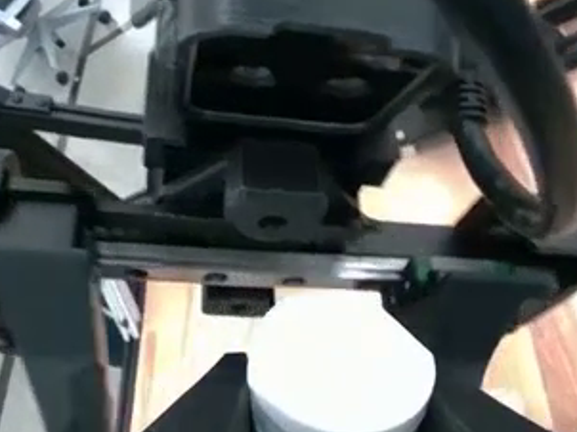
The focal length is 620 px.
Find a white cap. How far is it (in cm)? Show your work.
Pixel: (339, 366)
Endpoints: (253, 400), (428, 400)
Size in pixels = 428 - 253 = 175 px
Physical size ≈ 2.5 cm
Distance from the camera = focal length × physical size / size in pixels = 620 × 2.5 / 175 = 8.9 cm
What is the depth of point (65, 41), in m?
3.29
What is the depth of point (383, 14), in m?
0.10
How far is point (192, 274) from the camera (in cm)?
15.7
